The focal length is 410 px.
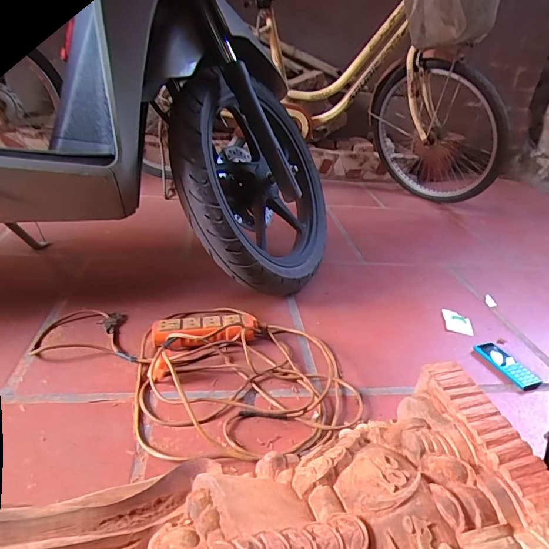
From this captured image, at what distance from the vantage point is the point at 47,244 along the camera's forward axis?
109.3 cm

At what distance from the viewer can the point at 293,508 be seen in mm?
344

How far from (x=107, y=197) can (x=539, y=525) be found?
70.8 cm

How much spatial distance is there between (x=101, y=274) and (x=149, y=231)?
1.074 feet

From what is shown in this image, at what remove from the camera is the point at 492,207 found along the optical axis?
1.841 m

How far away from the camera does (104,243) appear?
116.4 centimetres

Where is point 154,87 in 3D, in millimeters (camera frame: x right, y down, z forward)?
(-220, -344, 758)

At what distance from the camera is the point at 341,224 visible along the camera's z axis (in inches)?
57.09

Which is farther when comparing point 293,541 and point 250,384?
point 250,384

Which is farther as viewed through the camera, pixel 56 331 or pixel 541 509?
pixel 56 331

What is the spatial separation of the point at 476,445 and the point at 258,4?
152.5 centimetres

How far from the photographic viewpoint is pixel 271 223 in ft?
3.474

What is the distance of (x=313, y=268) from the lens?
3.391 feet

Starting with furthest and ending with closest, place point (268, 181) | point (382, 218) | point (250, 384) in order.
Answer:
point (382, 218)
point (268, 181)
point (250, 384)

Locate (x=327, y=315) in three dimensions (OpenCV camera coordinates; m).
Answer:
(0.121, 0.094, 0.949)

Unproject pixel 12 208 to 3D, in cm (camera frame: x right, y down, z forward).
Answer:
(-42.8, -10.7, 67.1)

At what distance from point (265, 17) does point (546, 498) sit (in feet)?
4.943

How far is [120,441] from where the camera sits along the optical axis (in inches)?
23.91

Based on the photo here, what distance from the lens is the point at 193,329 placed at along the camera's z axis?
2.570ft

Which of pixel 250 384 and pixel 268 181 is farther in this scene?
pixel 268 181

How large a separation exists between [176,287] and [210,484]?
68.9cm

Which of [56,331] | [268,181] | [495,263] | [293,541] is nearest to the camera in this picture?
[293,541]

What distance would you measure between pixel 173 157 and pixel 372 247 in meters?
0.807
